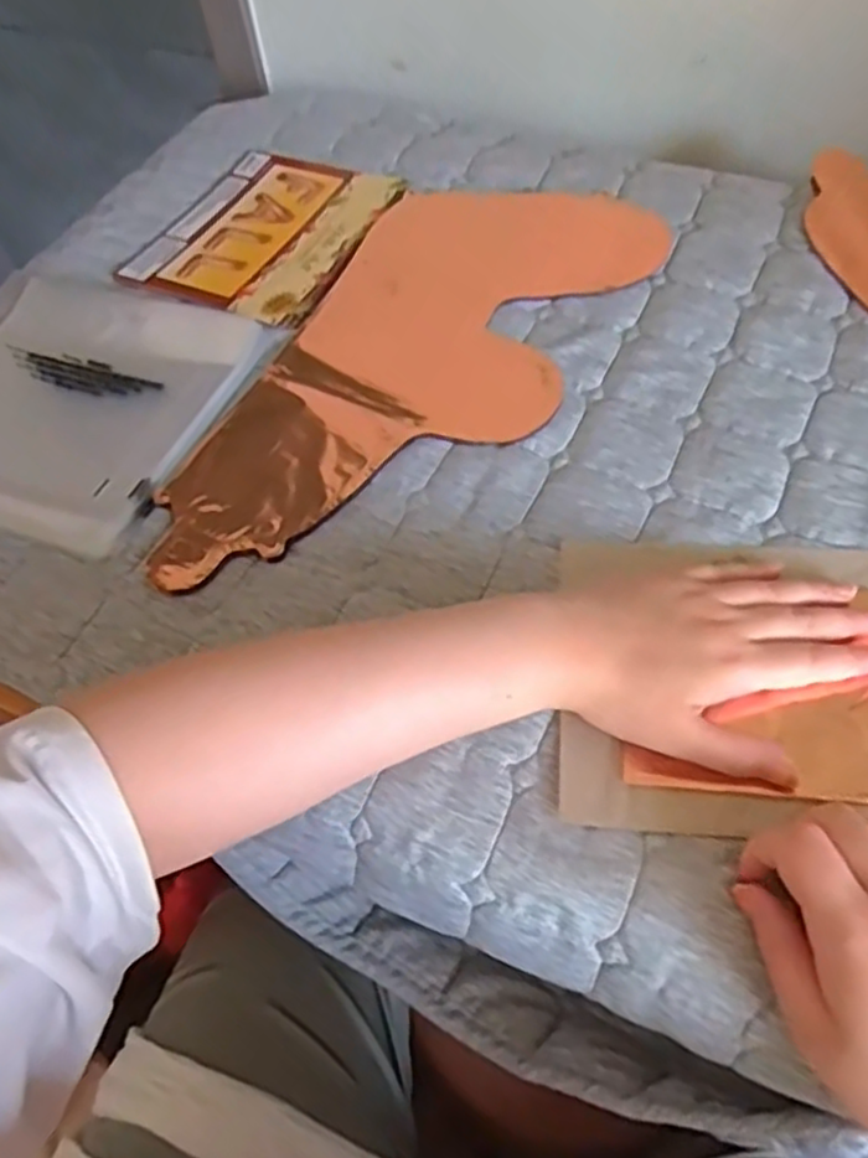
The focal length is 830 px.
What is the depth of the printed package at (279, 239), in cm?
68.0
